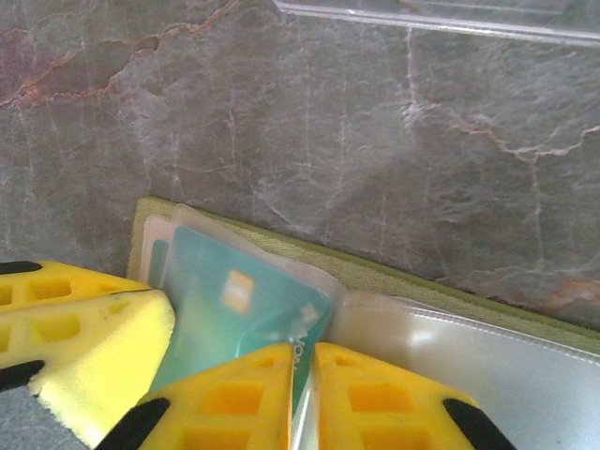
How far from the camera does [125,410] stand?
3.64 inches

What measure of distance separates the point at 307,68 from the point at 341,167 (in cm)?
2.7

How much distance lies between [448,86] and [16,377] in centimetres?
10.8

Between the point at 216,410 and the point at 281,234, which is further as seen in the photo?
the point at 281,234

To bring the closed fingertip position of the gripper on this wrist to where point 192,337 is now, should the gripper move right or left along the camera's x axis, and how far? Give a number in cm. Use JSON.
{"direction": "left", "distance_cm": 3.4}

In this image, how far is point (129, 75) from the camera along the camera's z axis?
0.122 meters

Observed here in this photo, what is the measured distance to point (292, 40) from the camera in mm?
96

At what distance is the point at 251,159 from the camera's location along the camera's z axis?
10.4 cm

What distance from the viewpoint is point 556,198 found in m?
0.074

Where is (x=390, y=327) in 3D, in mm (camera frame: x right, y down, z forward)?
(19, 24, 82)

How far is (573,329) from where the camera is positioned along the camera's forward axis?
73 mm

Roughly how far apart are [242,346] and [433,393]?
2.10 inches

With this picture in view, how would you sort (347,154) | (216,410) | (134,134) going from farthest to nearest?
(134,134) > (347,154) > (216,410)

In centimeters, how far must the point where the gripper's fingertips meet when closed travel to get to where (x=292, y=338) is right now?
0.7

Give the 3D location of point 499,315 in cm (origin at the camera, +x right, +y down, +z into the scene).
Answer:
(4.2, 2.0, 7.7)

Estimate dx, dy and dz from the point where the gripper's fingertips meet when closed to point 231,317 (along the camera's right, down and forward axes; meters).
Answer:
(-0.021, -0.009, 0.009)

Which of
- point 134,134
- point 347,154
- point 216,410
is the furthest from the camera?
point 134,134

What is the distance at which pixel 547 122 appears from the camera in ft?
0.241

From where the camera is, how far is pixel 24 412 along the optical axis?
0.239ft

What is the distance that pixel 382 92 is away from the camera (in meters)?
0.087

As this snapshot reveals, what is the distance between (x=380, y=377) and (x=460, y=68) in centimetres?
6.7

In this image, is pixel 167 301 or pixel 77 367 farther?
pixel 167 301

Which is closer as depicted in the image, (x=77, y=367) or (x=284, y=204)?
(x=77, y=367)

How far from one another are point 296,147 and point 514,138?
0.051 metres

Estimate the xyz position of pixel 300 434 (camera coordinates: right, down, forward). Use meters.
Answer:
(-0.001, 0.054, 0.093)

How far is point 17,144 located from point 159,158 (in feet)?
0.266

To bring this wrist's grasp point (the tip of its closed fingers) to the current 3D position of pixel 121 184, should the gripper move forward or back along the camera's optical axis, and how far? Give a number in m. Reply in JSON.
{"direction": "forward", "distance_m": 0.034}
